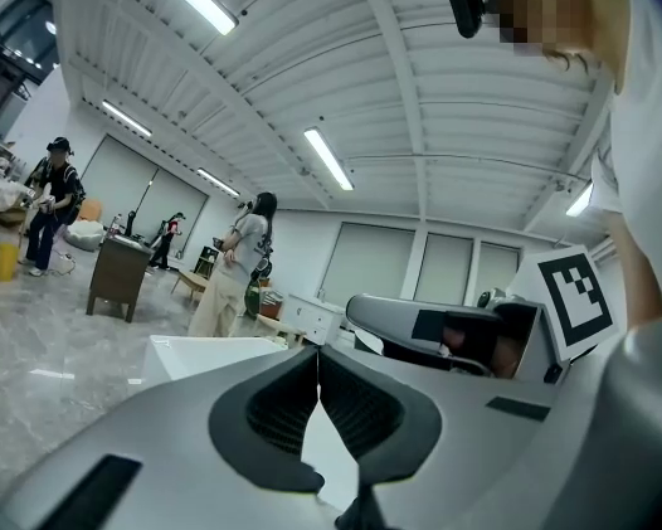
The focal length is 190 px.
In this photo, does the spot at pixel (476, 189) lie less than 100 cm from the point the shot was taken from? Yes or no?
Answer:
no
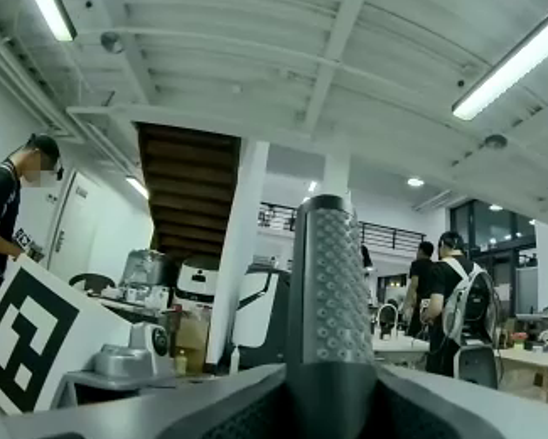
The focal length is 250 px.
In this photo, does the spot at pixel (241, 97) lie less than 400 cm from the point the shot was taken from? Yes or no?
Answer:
yes
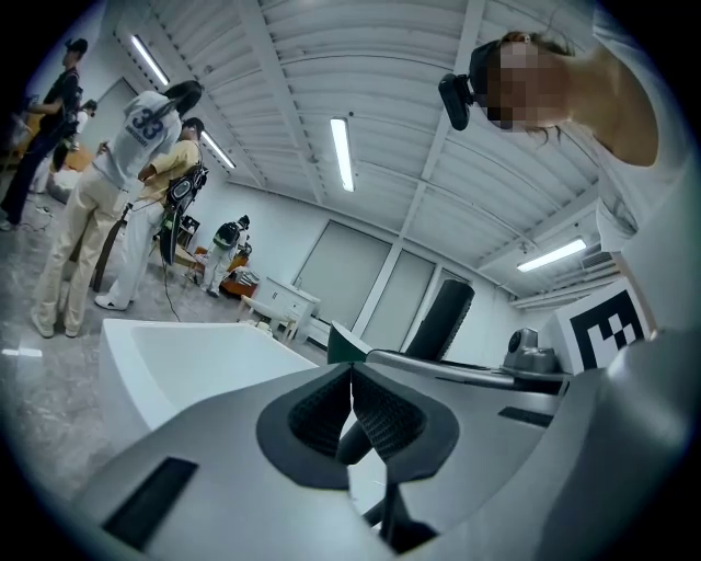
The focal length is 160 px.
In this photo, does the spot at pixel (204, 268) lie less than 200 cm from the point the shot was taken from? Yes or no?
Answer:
no
